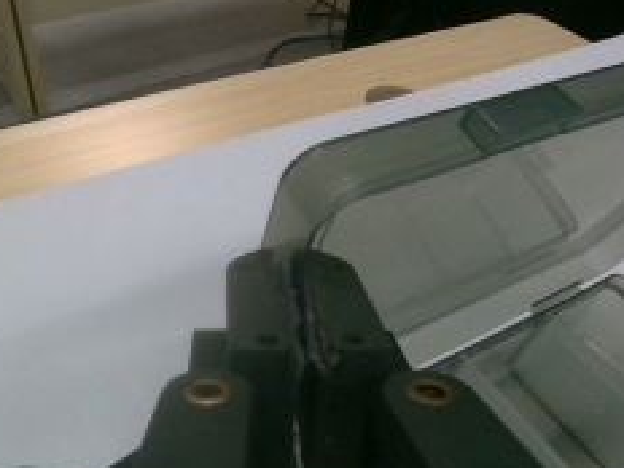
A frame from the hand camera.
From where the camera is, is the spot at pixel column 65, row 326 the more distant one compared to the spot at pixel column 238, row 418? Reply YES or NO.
YES
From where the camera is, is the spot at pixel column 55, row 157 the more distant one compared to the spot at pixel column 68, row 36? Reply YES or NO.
NO
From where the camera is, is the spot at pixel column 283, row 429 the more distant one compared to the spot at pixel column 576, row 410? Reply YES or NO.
NO
